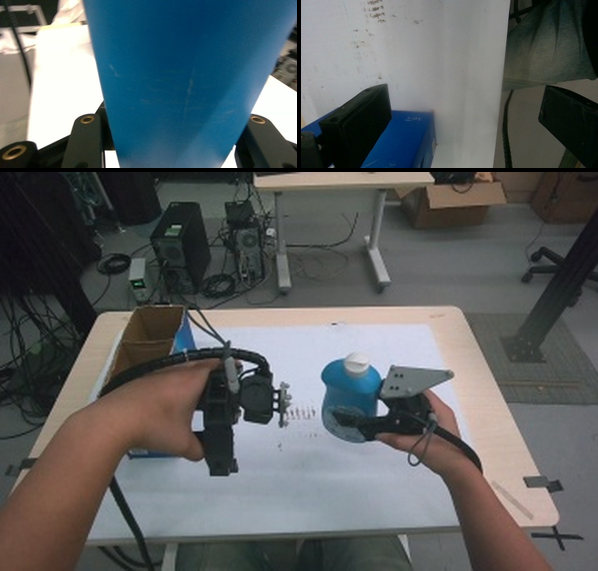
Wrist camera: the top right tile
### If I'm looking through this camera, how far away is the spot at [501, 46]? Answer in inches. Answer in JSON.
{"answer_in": 10.8}

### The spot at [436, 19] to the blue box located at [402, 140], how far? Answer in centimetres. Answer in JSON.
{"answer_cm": 22.1}

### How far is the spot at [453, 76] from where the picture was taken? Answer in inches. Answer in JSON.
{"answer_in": 12.1}

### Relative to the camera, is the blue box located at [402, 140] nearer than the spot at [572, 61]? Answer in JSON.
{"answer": true}

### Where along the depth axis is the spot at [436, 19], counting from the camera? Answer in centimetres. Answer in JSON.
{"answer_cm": 27.2}

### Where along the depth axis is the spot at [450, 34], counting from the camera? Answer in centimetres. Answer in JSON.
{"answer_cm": 27.8}

